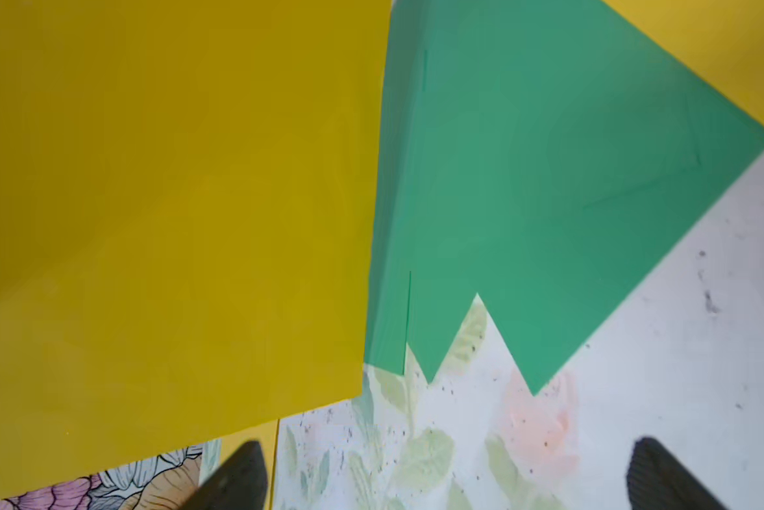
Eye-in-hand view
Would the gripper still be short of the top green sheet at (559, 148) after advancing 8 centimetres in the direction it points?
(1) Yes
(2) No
1
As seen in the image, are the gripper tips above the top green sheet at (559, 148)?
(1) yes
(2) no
2
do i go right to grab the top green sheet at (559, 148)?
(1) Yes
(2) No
1
